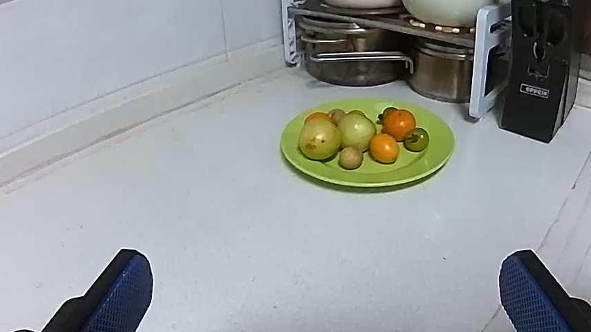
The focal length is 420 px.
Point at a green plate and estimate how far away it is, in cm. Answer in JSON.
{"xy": [412, 166], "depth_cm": 48.6}
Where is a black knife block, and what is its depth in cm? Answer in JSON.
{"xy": [542, 86], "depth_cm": 52.0}
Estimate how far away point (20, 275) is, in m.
0.34
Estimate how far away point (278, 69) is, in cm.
82.6
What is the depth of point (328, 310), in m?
0.33
